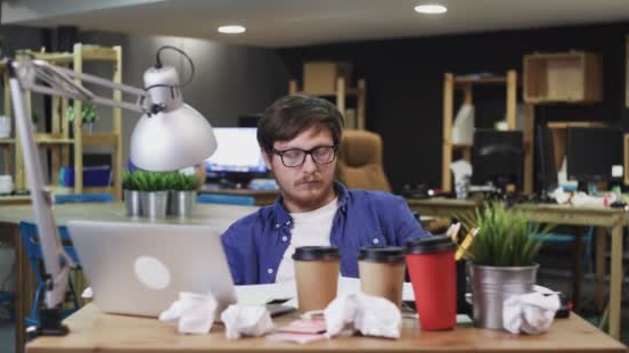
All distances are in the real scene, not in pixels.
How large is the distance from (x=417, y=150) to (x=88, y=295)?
8.47 metres

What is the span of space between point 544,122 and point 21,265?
616 cm

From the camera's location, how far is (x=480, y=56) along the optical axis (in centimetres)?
990

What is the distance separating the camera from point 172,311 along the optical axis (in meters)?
1.88

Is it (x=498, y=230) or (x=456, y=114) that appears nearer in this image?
(x=498, y=230)

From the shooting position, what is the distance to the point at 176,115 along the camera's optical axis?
79.5 inches

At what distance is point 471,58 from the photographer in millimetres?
9983

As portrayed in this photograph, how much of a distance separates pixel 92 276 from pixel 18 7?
24.1 ft

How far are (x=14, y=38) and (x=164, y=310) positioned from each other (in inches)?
317

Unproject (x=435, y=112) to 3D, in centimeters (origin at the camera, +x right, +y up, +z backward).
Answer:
(129, 68, -1039)

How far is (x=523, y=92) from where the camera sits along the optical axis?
30.6 ft

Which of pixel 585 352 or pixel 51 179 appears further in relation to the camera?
pixel 51 179

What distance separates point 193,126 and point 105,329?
45 cm

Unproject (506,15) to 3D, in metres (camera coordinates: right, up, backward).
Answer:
(1.65, 1.39, -8.41)

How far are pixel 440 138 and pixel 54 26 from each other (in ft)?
13.4

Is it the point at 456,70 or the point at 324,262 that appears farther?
the point at 456,70

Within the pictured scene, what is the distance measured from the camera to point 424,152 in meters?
10.5

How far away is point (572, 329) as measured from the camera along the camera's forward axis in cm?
190

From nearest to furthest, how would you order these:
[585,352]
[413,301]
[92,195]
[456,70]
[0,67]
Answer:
[585,352] → [413,301] → [92,195] → [0,67] → [456,70]

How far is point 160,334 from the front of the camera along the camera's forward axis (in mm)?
1842

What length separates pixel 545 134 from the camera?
6554 mm

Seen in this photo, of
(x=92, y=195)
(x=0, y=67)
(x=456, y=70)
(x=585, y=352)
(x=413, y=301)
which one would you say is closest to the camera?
(x=585, y=352)

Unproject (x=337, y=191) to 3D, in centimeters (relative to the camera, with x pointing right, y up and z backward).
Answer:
(7, -4, -272)
